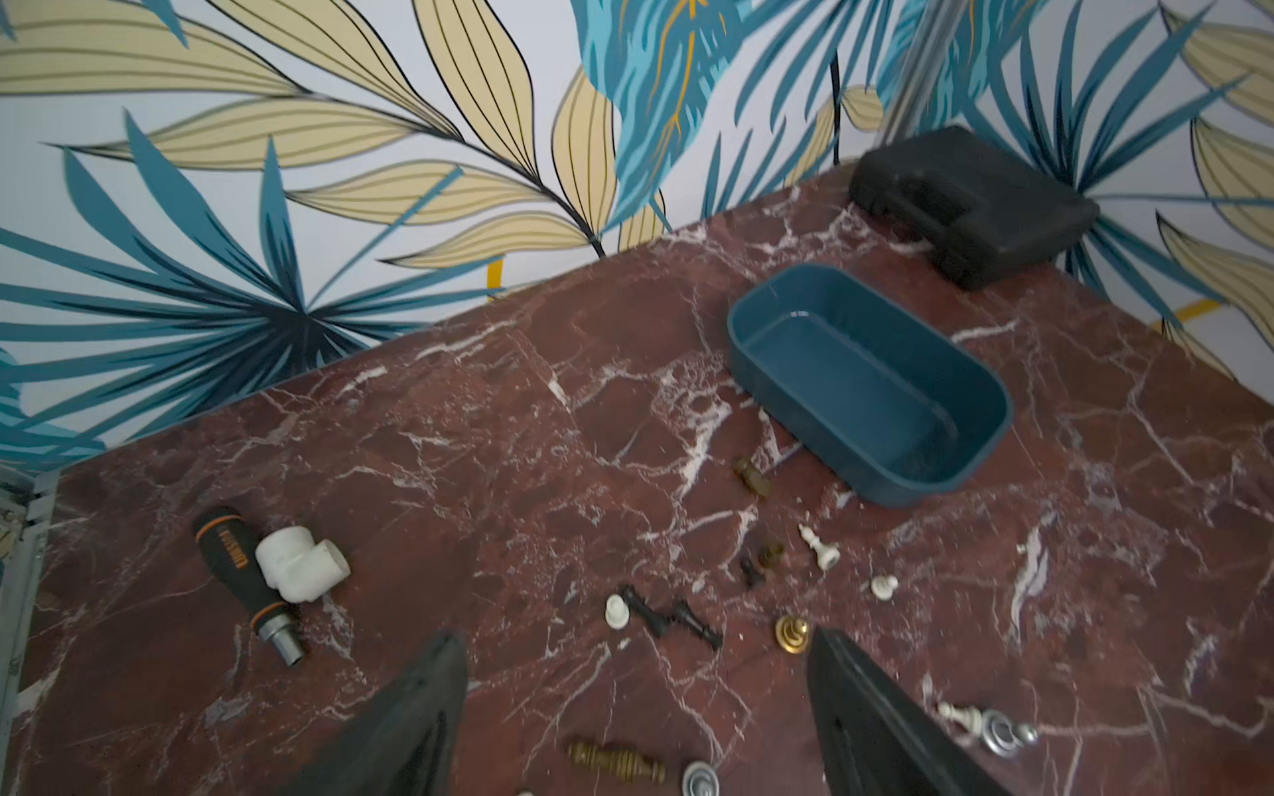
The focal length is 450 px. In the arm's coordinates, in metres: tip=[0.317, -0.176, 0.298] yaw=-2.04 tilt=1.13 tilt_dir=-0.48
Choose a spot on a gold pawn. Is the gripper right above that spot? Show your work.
Gold pawn: at (621, 764)
Where the gripper would land: (628, 730)
Offset right in the picture ≈ -0.004 m
Offset up in the picture ≈ -0.018 m
Picture right, in the arm's axes = (cos(yaw), sin(yaw)) = (cos(-2.04), sin(-2.04)) = (-0.452, -0.892)
Picture up, in the arm's axes = (-sin(yaw), cos(yaw)) = (0.892, -0.452)
Move = offset right · picture right + offset up · picture up = -0.004 · (-0.452, -0.892) + (-0.018) · (0.892, -0.452) = (-0.014, 0.012) m
Target = tip + move = (0.317, -0.176) + (-0.014, 0.012) = (0.303, -0.164) m
Length of the move = √((-0.014)² + 0.012²) = 0.018 m
Lined up (within 0.02 m)? 0.018 < 0.02, so yes
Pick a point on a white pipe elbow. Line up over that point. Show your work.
White pipe elbow: at (302, 568)
Where the gripper would land: (628, 730)
Offset right in the picture ≈ -0.259 m
Offset up in the picture ≈ 0.097 m
Picture right, in the arm's axes = (cos(yaw), sin(yaw)) = (cos(-2.04), sin(-2.04)) = (-0.452, -0.892)
Picture up, in the arm's axes = (-sin(yaw), cos(yaw)) = (0.892, -0.452)
Move = offset right · picture right + offset up · picture up = -0.259 · (-0.452, -0.892) + 0.097 · (0.892, -0.452) = (0.204, 0.187) m
Target = tip + move = (0.317, -0.176) + (0.204, 0.187) = (0.521, 0.011) m
Length of the move = √(0.204² + 0.187²) = 0.277 m
Lined up already (within 0.02 m)? 0.277 ≥ 0.02, so no
